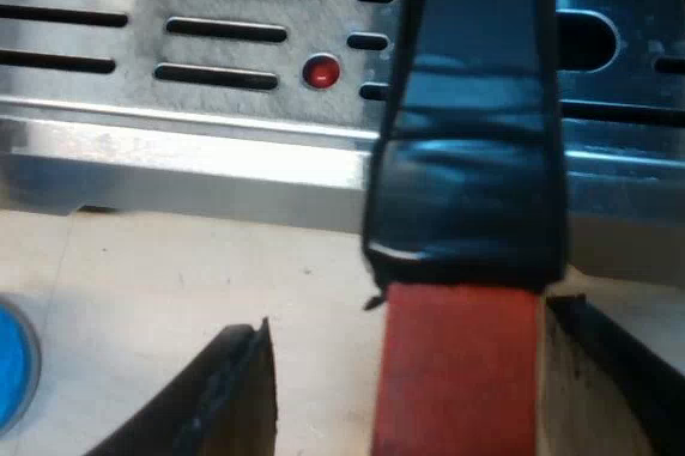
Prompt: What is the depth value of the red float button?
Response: 21.7 cm

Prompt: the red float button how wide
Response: 1.1 cm

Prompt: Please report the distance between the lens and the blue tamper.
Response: 23.7 cm

